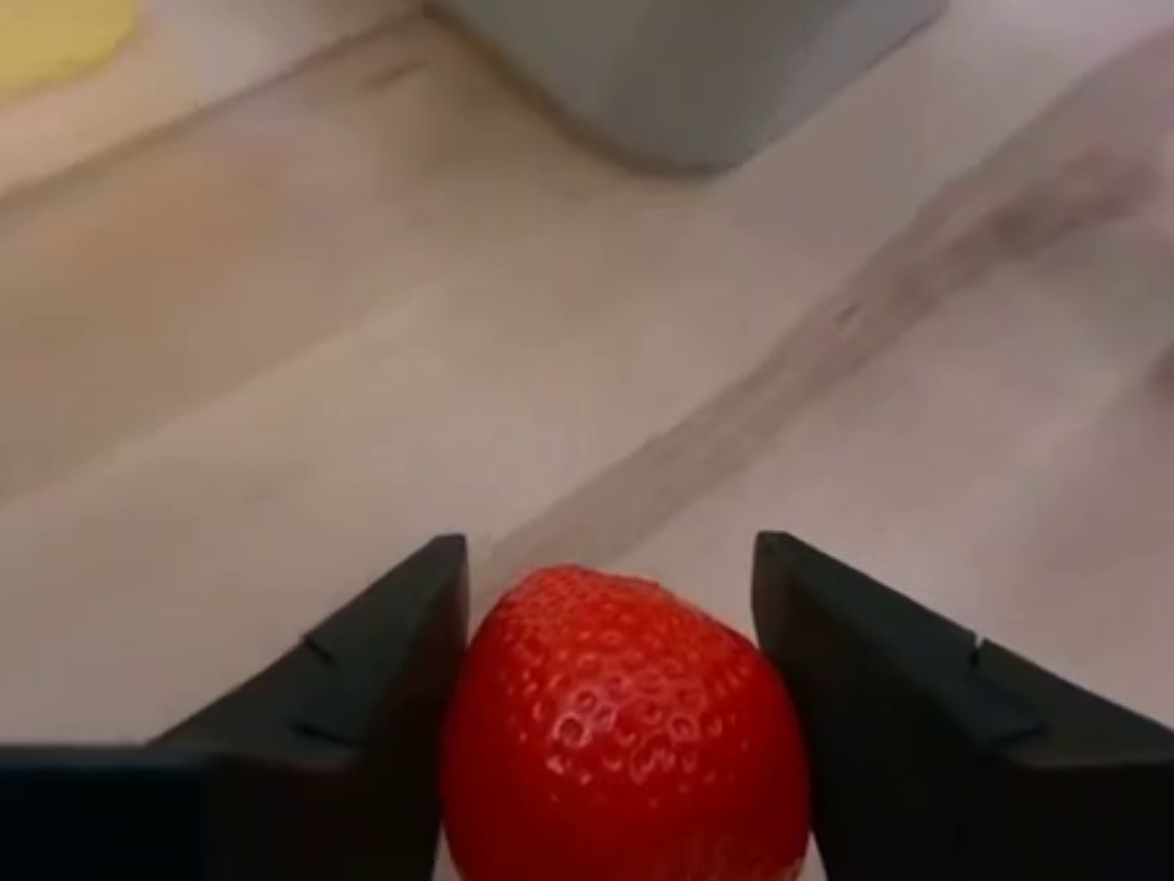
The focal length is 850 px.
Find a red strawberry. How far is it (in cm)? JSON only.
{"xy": [623, 759], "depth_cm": 7.8}
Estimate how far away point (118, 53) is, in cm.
15.5
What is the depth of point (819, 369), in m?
0.15
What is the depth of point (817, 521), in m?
0.14
